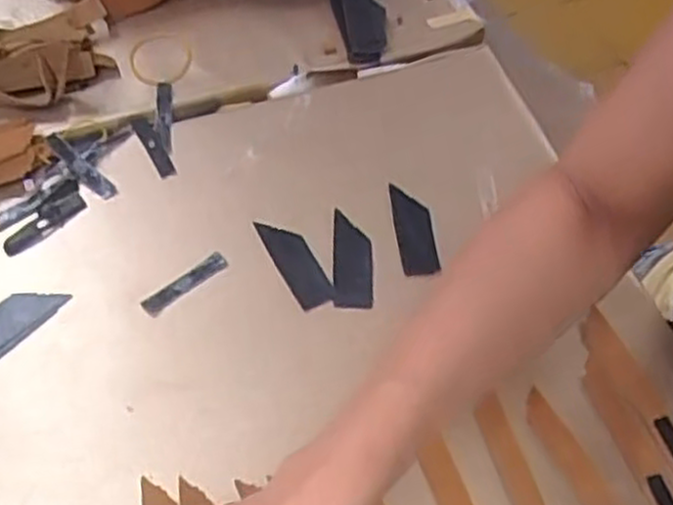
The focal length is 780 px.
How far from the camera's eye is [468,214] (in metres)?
0.486

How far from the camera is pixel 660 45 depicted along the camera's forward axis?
0.317 metres

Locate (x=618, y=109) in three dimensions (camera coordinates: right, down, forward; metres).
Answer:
(0.121, -0.062, 0.336)

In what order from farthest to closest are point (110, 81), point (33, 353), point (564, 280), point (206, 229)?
point (110, 81) > point (206, 229) > point (33, 353) > point (564, 280)

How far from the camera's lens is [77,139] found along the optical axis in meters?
0.502

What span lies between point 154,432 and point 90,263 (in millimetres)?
109

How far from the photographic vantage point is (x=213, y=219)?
474 mm

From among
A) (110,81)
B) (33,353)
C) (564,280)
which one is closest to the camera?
(564,280)

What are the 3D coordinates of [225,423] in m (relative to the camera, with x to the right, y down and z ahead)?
(-0.058, 0.088, 0.408)

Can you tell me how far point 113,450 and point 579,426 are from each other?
0.242m

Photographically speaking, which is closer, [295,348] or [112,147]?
[295,348]

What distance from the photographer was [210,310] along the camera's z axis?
44.5cm

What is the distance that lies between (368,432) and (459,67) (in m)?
0.322

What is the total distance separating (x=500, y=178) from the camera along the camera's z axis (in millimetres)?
498

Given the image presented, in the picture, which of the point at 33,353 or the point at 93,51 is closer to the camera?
the point at 33,353

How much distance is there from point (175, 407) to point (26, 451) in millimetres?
74

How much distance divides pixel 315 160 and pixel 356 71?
86mm

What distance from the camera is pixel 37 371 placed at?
0.414 meters

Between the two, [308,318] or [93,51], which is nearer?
[308,318]

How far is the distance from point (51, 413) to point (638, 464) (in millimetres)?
303

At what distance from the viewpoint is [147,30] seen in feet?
1.818

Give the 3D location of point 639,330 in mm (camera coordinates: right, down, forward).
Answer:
(173, 44, 446)

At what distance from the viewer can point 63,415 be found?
0.404 m
